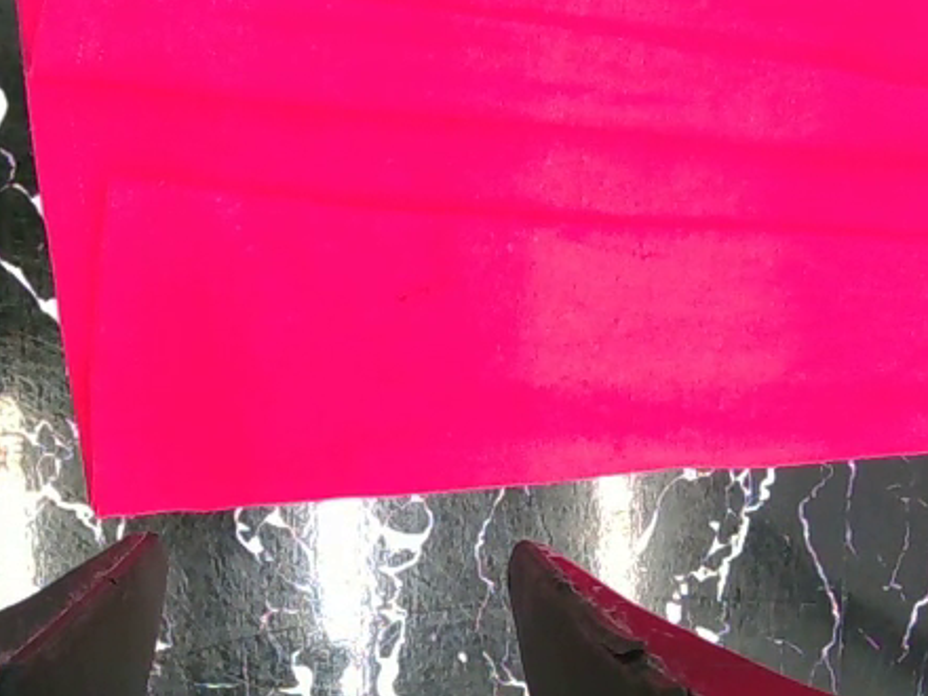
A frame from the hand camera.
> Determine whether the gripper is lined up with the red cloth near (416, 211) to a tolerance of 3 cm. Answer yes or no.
no
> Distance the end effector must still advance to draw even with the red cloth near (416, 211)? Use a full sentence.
Projected onto the approach axis, the distance from the fingertips to the red cloth near (416, 211) comes to 6.9 in.
